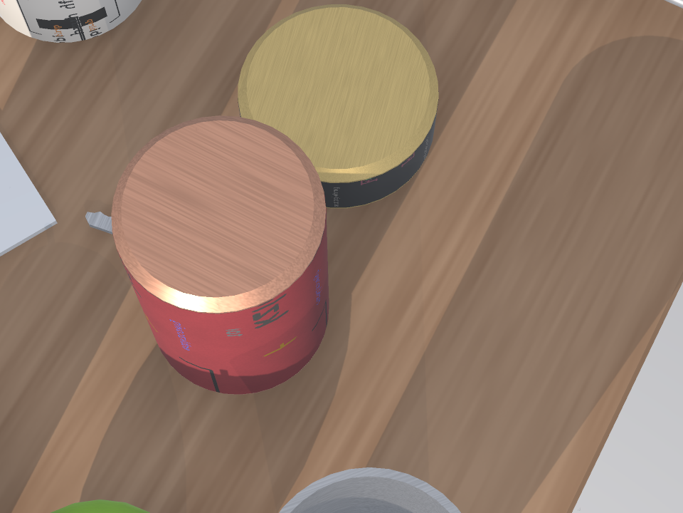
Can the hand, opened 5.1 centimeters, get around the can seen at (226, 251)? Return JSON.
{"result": false}
